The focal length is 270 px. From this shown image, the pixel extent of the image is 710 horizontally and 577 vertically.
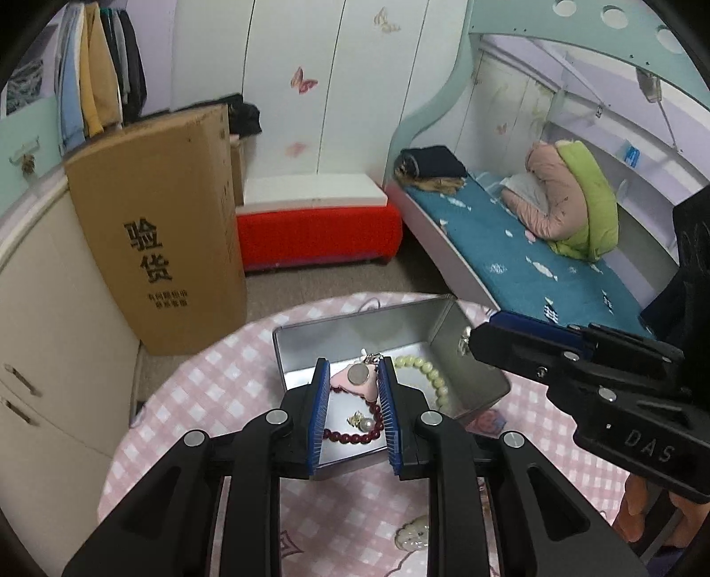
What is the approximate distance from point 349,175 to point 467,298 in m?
0.91

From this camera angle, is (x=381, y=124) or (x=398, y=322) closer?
(x=398, y=322)

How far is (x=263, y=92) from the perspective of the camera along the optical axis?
0.95 m

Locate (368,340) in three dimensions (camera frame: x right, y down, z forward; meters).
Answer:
(0.010, 0.036, 0.225)

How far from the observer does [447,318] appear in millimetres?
226

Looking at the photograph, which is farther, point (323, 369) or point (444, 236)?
point (444, 236)

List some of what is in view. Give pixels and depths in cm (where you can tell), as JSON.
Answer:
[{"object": "round pink-checked table", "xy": [213, 382], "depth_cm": 20.7}, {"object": "open metal tin", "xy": [355, 322], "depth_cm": 19.9}, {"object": "pink charm", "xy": [344, 385], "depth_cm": 12.8}, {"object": "tall cardboard box", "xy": [164, 231], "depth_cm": 59.1}, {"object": "dark red bead bracelet", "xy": [351, 437]}, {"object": "pale green bead bracelet", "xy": [428, 371]}]

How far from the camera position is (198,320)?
2.794 feet

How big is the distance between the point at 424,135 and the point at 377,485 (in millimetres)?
1590

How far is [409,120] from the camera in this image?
1.23m

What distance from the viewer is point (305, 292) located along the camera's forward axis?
1286mm

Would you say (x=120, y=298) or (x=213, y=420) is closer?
(x=213, y=420)

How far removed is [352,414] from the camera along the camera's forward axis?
0.21m

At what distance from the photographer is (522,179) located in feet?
4.02

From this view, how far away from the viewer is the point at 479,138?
1382 millimetres

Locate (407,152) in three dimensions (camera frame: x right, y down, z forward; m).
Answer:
(0.256, -0.741, 1.244)

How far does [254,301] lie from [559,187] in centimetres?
160.2

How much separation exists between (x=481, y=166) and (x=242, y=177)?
4.794 feet
